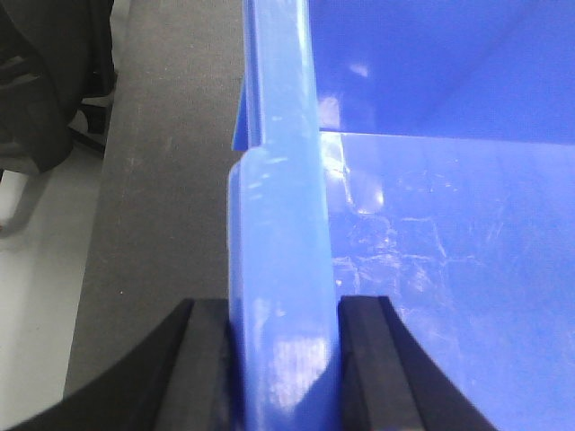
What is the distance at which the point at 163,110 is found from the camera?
1.847 ft

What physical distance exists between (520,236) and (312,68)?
0.844 ft

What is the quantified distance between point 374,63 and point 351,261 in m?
0.12

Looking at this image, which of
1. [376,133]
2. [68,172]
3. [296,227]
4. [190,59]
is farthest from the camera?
[68,172]

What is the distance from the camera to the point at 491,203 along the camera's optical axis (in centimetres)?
31.5

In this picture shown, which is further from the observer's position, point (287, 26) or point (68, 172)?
point (68, 172)

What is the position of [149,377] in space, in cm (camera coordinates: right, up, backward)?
(-2.0, -2.9, -7.2)

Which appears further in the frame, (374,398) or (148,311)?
(148,311)

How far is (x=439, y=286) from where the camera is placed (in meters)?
0.29

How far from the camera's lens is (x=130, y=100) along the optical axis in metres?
0.56

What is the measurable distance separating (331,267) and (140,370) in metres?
0.04

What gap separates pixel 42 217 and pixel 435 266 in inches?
58.82

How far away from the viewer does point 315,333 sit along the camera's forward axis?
0.09 metres

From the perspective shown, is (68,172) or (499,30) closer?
(499,30)

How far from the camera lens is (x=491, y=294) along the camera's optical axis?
0.29 meters

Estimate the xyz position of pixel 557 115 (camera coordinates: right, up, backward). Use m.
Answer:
(0.184, 0.053, -0.291)

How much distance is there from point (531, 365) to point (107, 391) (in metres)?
0.29

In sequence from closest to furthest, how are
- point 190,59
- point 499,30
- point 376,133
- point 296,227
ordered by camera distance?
point 296,227 → point 499,30 → point 376,133 → point 190,59

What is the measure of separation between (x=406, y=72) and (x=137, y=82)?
0.42 meters

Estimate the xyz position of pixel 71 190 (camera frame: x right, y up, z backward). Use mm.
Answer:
(-712, 17, -1559)

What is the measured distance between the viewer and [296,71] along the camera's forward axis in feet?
0.37

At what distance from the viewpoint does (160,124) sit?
0.55 m

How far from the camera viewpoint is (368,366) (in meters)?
0.08
